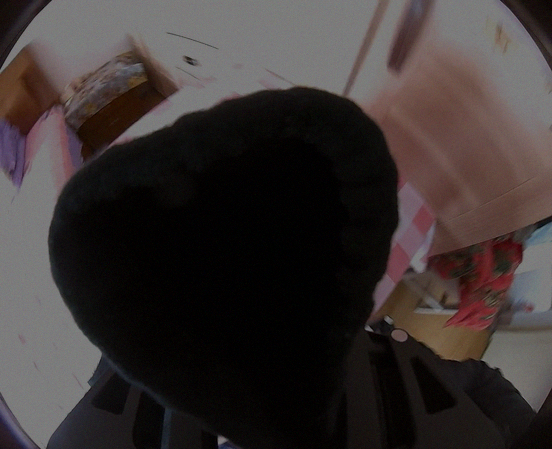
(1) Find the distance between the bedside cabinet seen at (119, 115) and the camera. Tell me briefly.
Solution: 1008mm.
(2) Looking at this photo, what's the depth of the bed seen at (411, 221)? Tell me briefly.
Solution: Somewhere near 346mm.
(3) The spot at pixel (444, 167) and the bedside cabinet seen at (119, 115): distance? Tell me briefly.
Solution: Roughly 1680mm.
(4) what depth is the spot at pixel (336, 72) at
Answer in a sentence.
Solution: The depth is 326mm.
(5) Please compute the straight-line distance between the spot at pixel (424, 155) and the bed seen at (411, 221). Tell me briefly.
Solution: Looks like 131mm.
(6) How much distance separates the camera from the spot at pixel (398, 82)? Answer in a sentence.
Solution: The depth is 248mm.
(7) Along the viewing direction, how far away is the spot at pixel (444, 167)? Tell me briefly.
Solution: Close to 288mm.
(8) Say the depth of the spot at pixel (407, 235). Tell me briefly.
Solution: Roughly 339mm from the viewpoint.
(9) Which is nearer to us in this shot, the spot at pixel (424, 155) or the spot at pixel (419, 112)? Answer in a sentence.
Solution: The nearer one is the spot at pixel (419, 112).
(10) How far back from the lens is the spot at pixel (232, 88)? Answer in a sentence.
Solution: The camera is 394mm from the spot at pixel (232, 88).
